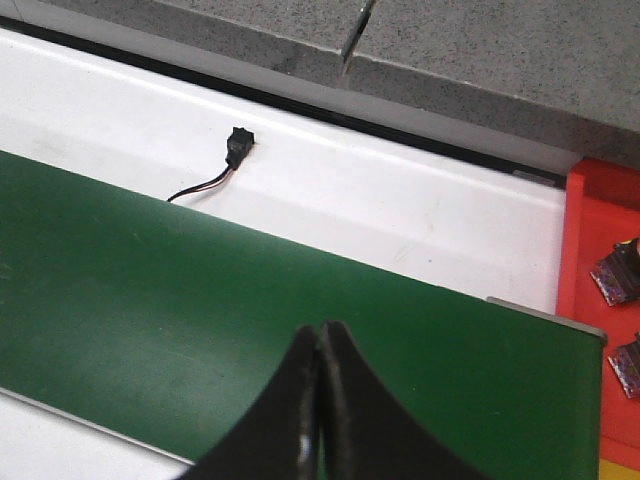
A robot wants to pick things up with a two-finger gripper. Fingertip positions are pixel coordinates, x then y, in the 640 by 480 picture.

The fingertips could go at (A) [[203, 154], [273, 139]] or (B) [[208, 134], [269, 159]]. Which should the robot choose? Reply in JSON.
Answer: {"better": "B", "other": "blocked"}

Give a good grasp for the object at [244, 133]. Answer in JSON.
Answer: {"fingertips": [[218, 143], [261, 152]]}

